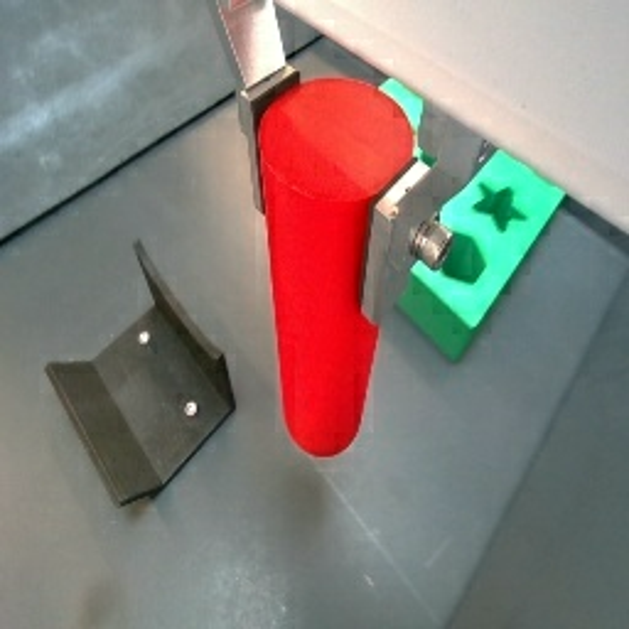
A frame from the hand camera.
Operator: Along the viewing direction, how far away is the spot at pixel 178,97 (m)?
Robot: It's about 0.498 metres away.
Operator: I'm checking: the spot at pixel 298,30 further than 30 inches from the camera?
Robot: No
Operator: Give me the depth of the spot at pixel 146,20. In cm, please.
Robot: It's 47.8 centimetres away.
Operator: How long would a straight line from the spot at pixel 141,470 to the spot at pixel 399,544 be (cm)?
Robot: The distance is about 20.9 centimetres.
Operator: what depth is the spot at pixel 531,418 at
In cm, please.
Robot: 34.8 centimetres or so.
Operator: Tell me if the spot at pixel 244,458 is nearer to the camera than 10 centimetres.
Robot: No
